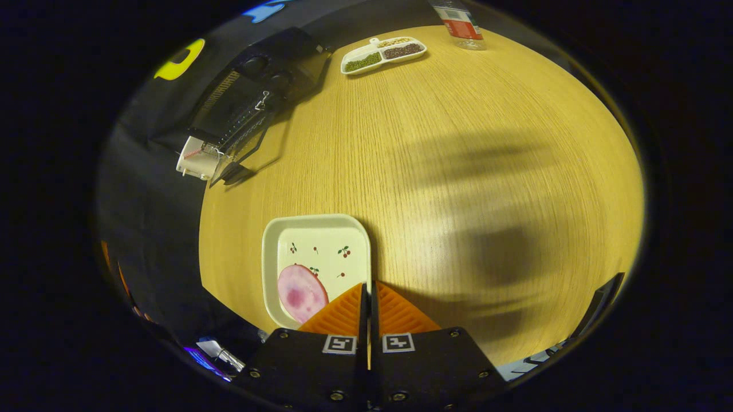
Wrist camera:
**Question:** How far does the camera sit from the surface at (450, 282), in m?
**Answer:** 0.12 metres

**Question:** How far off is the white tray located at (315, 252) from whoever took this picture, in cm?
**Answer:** 18 centimetres

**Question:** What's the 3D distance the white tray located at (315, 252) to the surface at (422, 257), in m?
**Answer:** 0.11 metres

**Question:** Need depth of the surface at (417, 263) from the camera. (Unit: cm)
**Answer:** 14 centimetres

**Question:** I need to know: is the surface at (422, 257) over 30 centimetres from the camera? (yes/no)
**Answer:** No

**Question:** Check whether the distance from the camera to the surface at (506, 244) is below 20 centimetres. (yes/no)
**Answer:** Yes

